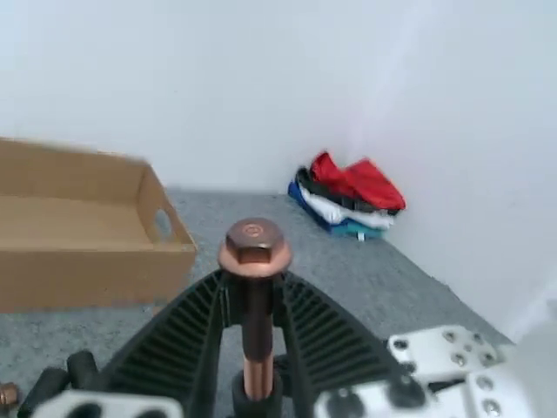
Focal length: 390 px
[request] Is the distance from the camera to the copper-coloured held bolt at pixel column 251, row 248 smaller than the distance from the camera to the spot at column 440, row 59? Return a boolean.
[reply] True
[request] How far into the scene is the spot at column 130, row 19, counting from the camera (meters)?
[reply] Approx. 0.46 meters.
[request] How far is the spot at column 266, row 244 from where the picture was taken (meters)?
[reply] Approx. 0.12 meters.
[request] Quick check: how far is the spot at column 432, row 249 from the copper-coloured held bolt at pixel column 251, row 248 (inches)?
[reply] Approx. 25 inches.
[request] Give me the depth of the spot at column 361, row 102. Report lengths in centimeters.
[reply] Approx. 76 centimeters.
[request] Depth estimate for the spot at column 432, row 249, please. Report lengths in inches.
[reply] Approx. 27 inches.
